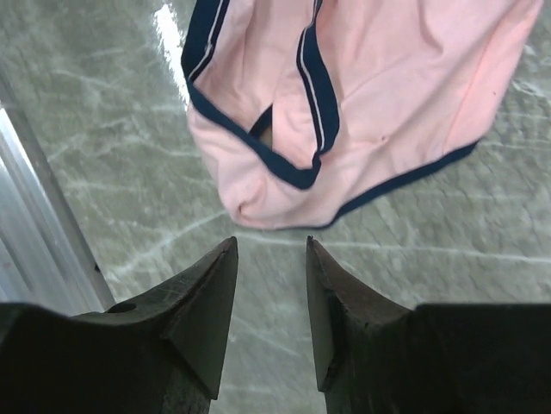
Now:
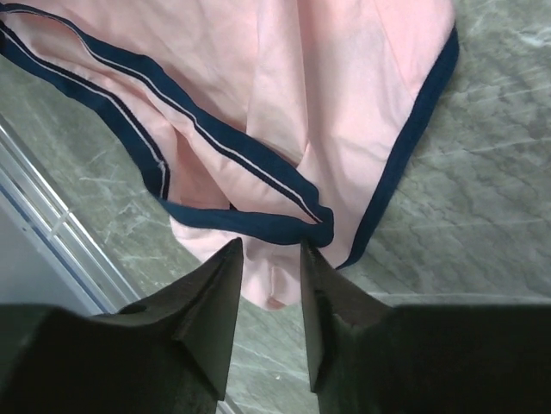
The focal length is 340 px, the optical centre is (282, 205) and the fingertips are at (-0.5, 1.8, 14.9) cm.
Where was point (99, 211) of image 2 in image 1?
[64, 118]
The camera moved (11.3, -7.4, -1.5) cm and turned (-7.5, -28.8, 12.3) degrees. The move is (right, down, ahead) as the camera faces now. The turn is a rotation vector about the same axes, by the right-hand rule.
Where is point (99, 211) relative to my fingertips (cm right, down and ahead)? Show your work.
Same point in image 1: (64, 118)
Lens distortion: small
With the camera's turn undone = (64, 118) rotated by (7.5, 28.8, -12.3) degrees = (240, 113)
Shift in x = 240 - 99 = 141 px
Pixels from centre = 240 - 282 = -42 px
Depth = (focal length × move right - pixels from centre × move ahead) / shift = (340 × 11.3 - (-42) × (-1.5)) / 141 = (3842 - 63) / 141 = 3779 / 141 = 26.8 cm
Right of the camera ≈ -14.6 cm
Down from the camera ≈ 0.5 cm
From the fingertips = (right, down, depth) - fingertips = (-14.6, 0.5, 26.8) - (-0.5, 1.8, 14.9) = (-14.1, -1.3, 11.9) cm
Between the fingers? no
